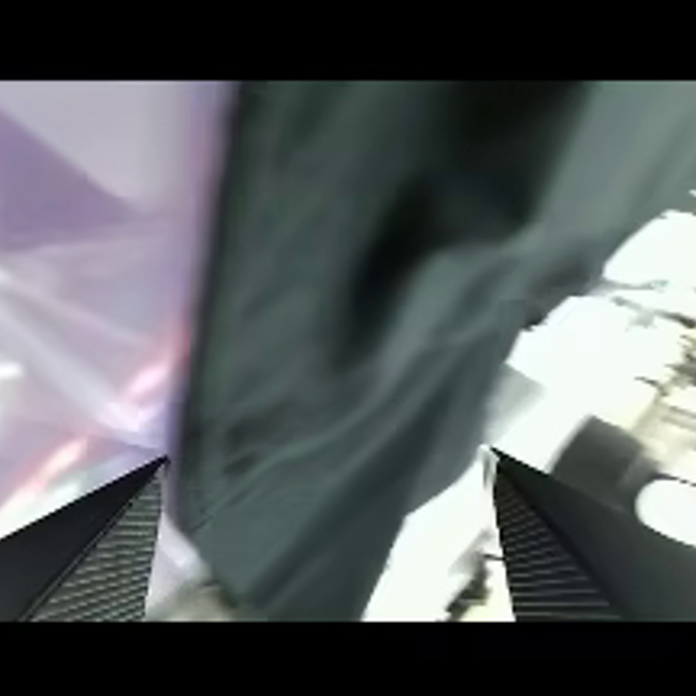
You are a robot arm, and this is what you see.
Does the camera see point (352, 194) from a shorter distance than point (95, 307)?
no
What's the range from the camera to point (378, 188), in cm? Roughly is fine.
23
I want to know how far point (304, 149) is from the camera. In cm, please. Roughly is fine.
19
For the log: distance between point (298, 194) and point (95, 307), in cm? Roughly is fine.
6
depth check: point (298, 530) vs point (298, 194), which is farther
point (298, 530)
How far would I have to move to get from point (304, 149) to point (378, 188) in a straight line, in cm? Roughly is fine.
5
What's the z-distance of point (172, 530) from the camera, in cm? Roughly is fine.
25
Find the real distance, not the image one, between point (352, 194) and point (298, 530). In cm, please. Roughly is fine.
17
